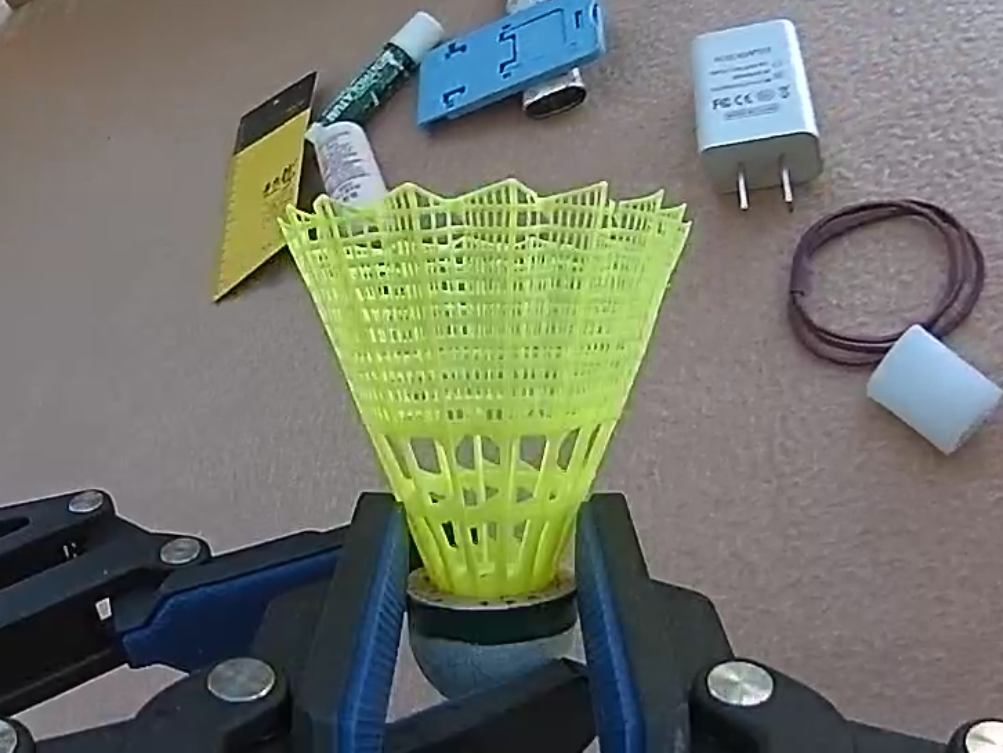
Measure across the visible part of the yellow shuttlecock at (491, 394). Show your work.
True size ≈ 5.9 cm
Edges: (483, 188), (500, 599)
Size in pixels = √((500 - 483)² + (599 - 188)²) = 411 px
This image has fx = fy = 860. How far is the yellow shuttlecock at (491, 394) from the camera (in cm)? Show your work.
Depth = focal length × true size / size in pixels = 860 × 5.9 / 411 = 12.3 cm
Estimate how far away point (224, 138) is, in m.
0.38
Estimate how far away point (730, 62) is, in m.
0.24
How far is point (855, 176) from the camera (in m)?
0.23
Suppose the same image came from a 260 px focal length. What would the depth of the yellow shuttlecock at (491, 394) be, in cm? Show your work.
Depth = focal length × true size / size in pixels = 260 × 5.9 / 411 = 3.7 cm
